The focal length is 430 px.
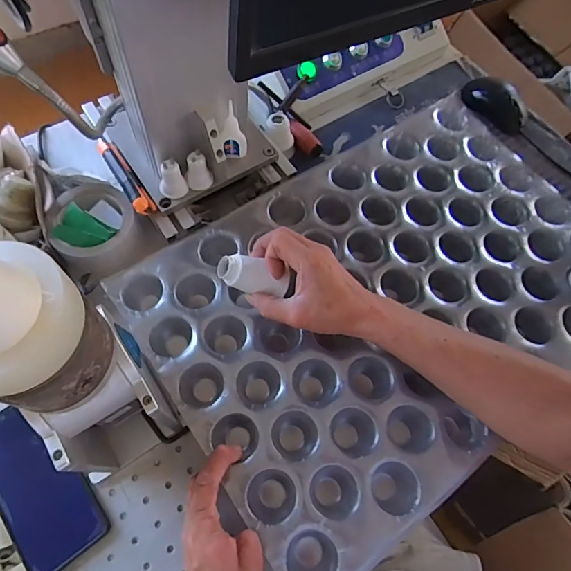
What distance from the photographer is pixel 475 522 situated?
2.610ft

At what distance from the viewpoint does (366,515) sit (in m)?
0.39

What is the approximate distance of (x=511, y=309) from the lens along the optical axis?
49.2 cm

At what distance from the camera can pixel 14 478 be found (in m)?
0.40

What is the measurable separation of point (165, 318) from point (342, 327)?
0.604 feet

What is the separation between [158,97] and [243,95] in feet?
0.35

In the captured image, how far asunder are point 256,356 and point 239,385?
33 millimetres

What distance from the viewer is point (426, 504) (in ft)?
1.31

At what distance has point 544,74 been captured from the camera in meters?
1.69

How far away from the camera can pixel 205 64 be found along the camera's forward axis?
17.32 inches

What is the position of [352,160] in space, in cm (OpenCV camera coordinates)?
(8.5, -16.0, 55.0)

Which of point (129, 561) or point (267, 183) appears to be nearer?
point (129, 561)

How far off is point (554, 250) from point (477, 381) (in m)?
0.26

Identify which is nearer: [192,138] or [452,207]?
[192,138]

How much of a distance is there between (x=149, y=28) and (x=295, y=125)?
29.3 cm

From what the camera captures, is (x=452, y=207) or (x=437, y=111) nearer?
(x=452, y=207)

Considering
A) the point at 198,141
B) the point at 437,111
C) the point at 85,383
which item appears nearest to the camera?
the point at 85,383

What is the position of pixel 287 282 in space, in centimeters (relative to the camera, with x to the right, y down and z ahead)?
(0.1, -0.3, 43.6)

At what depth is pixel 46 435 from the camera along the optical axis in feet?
0.98

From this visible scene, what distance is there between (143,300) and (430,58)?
0.61 metres

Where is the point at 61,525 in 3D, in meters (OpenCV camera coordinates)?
(-0.212, 0.227, 0.395)

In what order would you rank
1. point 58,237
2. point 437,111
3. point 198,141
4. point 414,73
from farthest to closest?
point 414,73 > point 437,111 > point 198,141 > point 58,237

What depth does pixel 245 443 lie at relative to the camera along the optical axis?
1.449 feet
